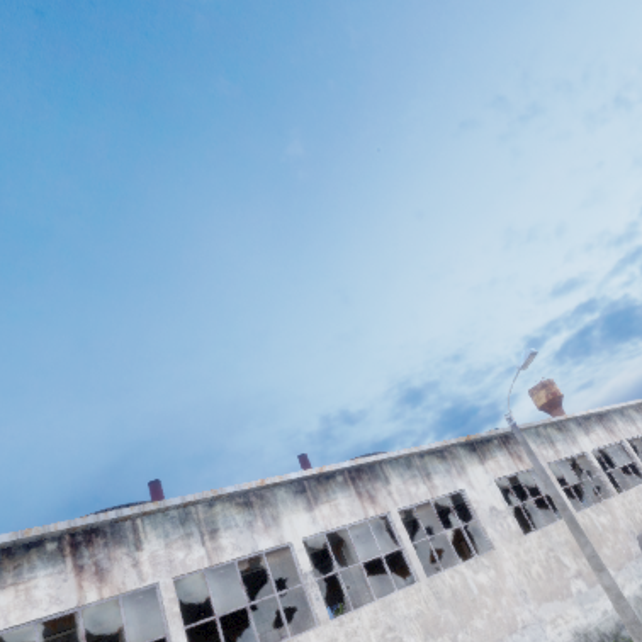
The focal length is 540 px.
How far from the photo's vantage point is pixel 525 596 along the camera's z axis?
64.3 feet

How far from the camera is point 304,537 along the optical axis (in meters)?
17.8

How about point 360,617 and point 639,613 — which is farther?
point 639,613

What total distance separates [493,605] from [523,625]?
1409 millimetres

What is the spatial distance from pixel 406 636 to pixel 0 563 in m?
11.5

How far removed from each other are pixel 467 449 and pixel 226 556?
11.9 m

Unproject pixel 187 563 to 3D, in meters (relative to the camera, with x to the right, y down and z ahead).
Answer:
(-3.62, 6.94, 15.87)

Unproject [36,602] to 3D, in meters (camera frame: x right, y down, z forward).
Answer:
(-6.68, 6.85, 13.99)

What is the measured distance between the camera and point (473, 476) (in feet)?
74.1

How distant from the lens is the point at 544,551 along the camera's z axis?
21479mm

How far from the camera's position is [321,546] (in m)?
21.0

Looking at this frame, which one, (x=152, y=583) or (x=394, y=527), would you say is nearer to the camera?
(x=152, y=583)

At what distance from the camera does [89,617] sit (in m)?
16.7

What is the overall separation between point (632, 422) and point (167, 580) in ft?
93.1

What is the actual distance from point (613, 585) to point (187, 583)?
1364 centimetres

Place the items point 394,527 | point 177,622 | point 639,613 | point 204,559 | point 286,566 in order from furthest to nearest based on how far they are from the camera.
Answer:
point 286,566, point 639,613, point 394,527, point 204,559, point 177,622

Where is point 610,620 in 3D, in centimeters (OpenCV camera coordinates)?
(1195, 1242, 2049)

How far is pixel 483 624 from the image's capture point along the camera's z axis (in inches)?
715

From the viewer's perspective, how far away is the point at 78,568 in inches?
583

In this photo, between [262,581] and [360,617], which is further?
[262,581]

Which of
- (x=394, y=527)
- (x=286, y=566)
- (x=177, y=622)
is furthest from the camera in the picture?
(x=286, y=566)

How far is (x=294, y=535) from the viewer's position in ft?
57.9

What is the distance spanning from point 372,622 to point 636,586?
13897mm
